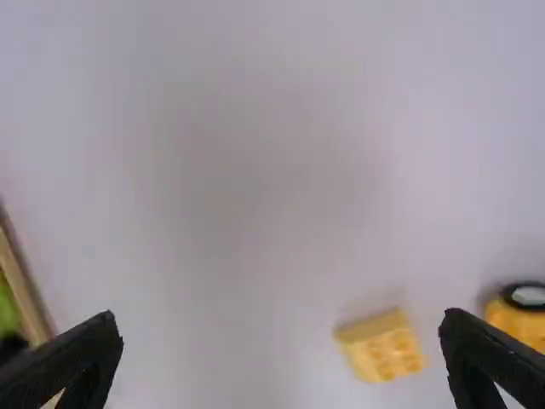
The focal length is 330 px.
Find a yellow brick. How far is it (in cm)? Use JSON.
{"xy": [381, 345], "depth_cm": 19.7}
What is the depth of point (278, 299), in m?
0.221
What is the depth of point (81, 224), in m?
0.225
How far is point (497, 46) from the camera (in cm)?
16.7
